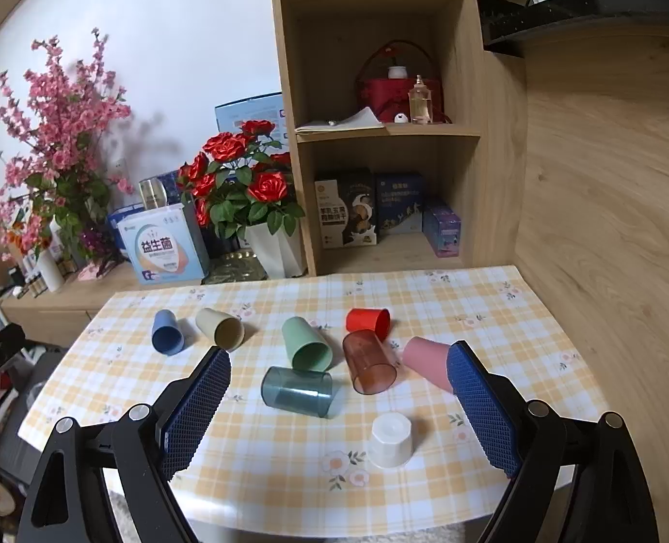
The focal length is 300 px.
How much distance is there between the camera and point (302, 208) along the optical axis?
2.148 feet

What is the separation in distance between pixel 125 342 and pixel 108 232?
2.254 ft

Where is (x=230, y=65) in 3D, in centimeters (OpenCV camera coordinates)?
(-34.4, -68.4, 77.7)

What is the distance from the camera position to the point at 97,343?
0.580m

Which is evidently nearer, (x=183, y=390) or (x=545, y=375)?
(x=183, y=390)

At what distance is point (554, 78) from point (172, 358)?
3.181 feet

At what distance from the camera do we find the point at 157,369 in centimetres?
51.1

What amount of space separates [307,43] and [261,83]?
201 mm

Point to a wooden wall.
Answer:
(608, 240)

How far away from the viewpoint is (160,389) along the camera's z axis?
18.31 inches

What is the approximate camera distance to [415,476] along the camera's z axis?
1.017ft

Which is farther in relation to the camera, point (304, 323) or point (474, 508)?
point (304, 323)

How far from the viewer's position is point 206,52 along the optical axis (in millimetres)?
747

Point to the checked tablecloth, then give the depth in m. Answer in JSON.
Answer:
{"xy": [293, 483], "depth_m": 0.319}

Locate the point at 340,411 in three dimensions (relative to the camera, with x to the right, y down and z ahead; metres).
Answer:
(0.009, 0.212, 0.417)

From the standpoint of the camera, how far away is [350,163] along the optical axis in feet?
3.065

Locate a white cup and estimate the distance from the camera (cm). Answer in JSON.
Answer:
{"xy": [390, 440], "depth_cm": 30.1}

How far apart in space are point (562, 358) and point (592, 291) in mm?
136

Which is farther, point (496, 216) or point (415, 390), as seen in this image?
point (496, 216)

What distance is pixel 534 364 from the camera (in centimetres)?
42.9
